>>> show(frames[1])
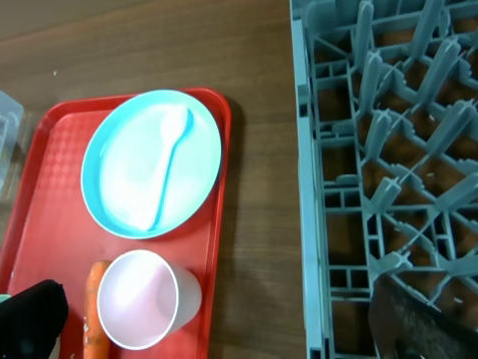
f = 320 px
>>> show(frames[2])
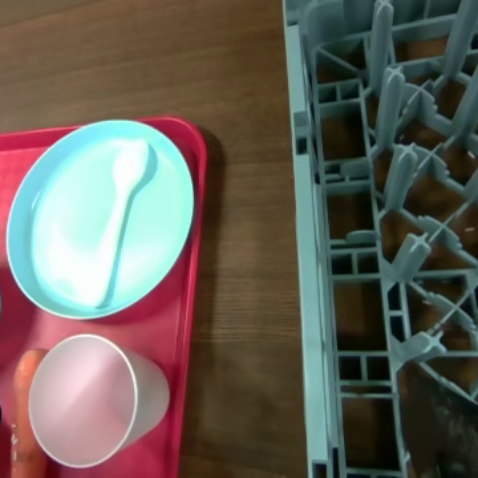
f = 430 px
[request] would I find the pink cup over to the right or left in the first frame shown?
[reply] Left.
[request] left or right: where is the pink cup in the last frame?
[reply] Left.
